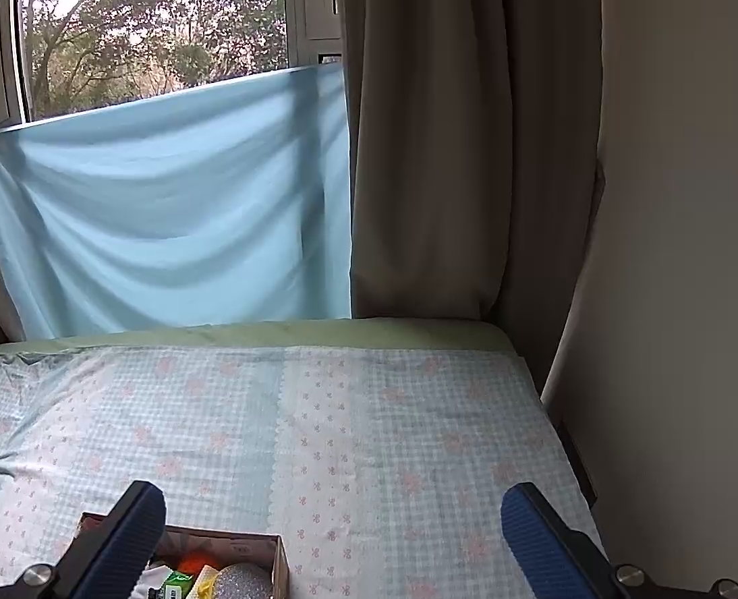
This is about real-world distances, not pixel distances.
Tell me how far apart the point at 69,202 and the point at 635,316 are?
1.527 metres

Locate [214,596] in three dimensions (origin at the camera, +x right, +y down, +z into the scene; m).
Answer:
(-0.194, 0.376, 0.403)

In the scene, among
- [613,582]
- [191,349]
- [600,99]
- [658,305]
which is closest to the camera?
[613,582]

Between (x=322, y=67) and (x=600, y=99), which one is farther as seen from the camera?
(x=322, y=67)

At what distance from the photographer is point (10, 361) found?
34.77 inches

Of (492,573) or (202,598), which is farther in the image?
(492,573)

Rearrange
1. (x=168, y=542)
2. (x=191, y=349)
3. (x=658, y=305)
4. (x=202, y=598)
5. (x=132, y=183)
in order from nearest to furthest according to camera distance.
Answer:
(x=202, y=598), (x=168, y=542), (x=658, y=305), (x=191, y=349), (x=132, y=183)

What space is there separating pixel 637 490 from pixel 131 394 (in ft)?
3.662

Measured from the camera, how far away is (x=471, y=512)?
1.947 feet

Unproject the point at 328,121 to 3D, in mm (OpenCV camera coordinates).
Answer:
(-95, -475, 1027)

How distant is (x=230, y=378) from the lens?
857 mm

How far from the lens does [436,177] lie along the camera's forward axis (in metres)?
0.870

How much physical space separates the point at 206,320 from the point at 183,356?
0.387 m

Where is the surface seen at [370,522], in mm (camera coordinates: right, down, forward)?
(8, 346, 582)

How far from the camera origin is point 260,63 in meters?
0.957

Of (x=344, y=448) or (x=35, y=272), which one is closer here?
(x=344, y=448)

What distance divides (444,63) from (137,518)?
2.841 ft

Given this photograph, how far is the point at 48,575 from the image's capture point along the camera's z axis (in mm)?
52

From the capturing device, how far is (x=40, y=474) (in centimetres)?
59.2

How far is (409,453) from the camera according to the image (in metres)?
0.701

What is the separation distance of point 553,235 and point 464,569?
0.755m

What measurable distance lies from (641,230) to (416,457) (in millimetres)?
633

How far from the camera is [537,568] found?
8.5 centimetres
